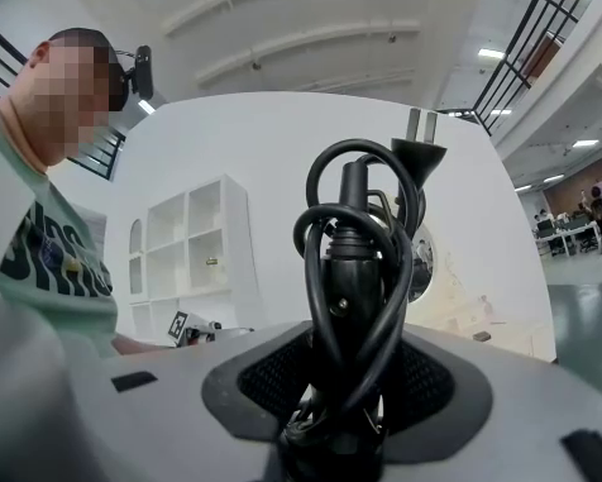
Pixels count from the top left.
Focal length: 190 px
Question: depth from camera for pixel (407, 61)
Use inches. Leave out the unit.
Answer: 113.0

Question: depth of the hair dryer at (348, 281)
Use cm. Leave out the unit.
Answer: 8.9

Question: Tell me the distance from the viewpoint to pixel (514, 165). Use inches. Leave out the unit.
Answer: 76.1

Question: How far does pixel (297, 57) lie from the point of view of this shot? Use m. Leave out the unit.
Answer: 3.180

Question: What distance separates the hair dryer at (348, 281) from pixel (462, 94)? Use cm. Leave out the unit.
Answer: 596.6

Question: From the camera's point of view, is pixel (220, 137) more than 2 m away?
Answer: no

